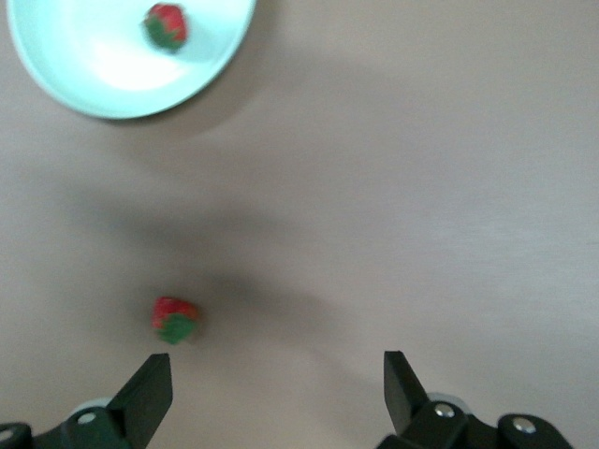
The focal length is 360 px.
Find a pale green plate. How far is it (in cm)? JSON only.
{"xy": [94, 65], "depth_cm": 28.9}
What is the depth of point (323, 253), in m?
0.27
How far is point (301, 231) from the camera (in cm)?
27.5
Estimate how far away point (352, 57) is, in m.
0.27
